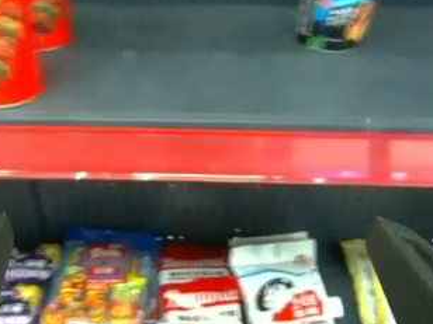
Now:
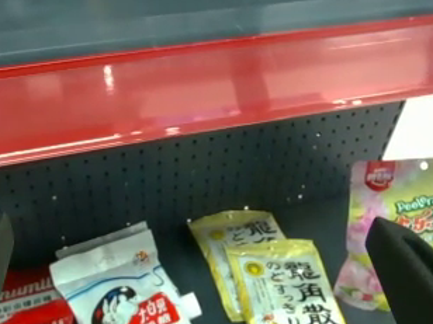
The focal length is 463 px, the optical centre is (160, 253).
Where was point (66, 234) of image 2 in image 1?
[242, 228]
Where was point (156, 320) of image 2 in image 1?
[305, 310]
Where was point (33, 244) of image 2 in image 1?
[216, 229]
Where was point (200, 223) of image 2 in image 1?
[351, 244]
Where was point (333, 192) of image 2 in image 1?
out of view
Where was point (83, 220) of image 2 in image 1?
[257, 220]
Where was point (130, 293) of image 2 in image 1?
[288, 285]
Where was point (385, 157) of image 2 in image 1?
out of view
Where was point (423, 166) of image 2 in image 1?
out of view
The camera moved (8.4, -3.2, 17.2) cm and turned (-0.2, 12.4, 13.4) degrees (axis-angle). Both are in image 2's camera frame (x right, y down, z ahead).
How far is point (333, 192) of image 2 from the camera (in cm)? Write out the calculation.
Match in image 1: out of view, so can't triangulate
Depth ≈ 76.5 cm
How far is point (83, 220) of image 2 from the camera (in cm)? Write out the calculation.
Match in image 1: (257, 220)
Lens distortion: small
Without the rotation = (257, 220) rotated by (0.2, -12.4, -13.4) degrees = (146, 209)
Parallax in x = 146 - 83 = 63 px
Pixels from centre = 146 - 160 = -14 px
Depth = (focal length * move right - pixels from centre * move ahead) / parallax = (463 * 8.4 - (-14) * 17.2) / 63 = (3889.2 - (-240.8)) / 63 = 4130 / 63 = 65.6 cm
